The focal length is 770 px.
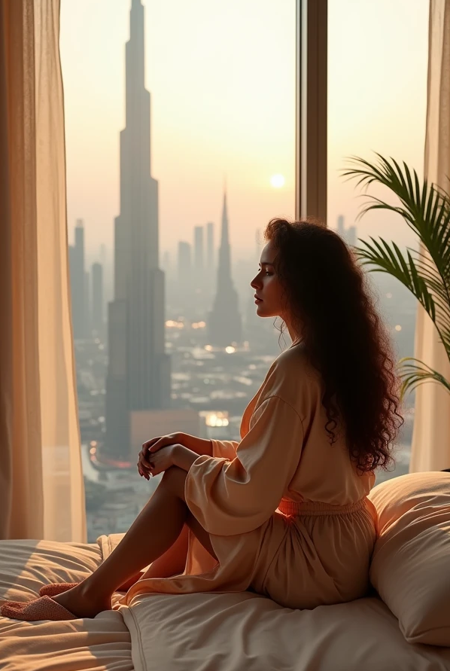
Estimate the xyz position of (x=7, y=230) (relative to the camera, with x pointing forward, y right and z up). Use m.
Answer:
(2.95, -0.83, 0.40)

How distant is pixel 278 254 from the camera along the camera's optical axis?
198 centimetres

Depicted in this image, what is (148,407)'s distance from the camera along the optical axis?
11.1 feet

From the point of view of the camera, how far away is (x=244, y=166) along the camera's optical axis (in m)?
3.43

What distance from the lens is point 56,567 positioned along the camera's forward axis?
6.69 feet

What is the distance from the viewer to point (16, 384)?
3050mm

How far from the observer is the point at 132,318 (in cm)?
334

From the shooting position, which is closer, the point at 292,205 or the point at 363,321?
the point at 363,321

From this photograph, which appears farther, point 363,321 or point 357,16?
point 357,16

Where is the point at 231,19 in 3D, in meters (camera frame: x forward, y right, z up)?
(3.36, 0.03, 1.37)

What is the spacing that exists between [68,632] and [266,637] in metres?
0.41

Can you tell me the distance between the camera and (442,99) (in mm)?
3477

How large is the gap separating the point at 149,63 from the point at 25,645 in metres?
2.55

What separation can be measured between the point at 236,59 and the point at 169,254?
2.96 ft

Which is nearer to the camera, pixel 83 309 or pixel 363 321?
pixel 363 321

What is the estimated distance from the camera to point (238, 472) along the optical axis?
180 centimetres

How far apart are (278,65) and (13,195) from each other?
132cm

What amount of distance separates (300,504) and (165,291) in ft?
5.54

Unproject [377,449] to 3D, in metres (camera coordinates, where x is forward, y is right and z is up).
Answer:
(1.86, 0.37, -0.28)

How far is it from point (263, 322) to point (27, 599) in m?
1.93

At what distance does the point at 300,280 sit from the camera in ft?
6.34

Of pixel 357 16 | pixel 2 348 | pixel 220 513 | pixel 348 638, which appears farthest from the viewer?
pixel 357 16

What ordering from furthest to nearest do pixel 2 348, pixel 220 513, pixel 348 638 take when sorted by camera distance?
pixel 2 348 > pixel 220 513 > pixel 348 638
